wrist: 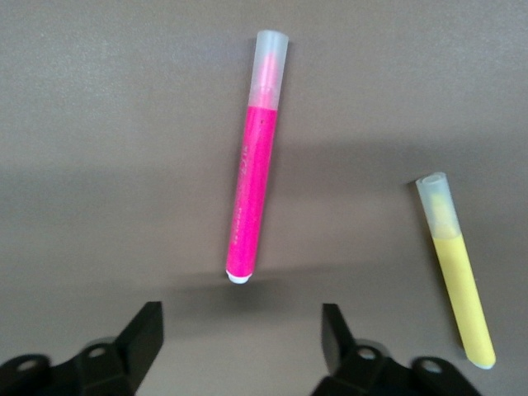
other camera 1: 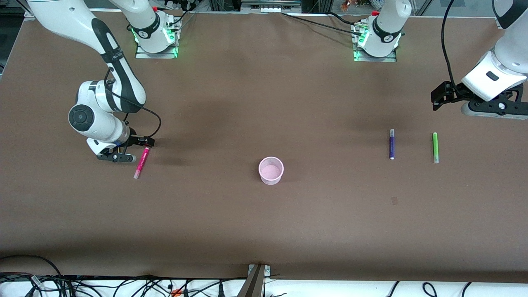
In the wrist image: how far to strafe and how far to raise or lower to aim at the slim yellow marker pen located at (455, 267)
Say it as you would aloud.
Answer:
Right one hundred twenty millimetres / up eighteen millimetres
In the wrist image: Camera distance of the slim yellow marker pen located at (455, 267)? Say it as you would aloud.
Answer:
One hundred eighty-two millimetres
